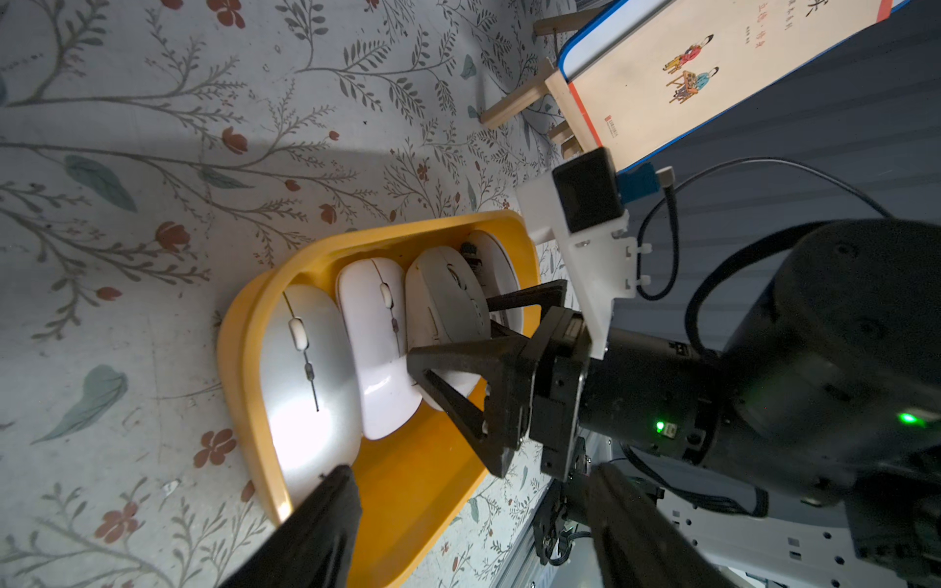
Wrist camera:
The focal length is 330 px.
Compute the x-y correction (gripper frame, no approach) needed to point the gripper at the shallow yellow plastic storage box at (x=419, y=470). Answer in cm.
Shift 3.4 cm to the left and 11.5 cm down.

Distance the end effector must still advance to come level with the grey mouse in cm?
Close to 6.5 cm.

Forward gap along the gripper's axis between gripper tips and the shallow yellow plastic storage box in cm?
8.8 cm.

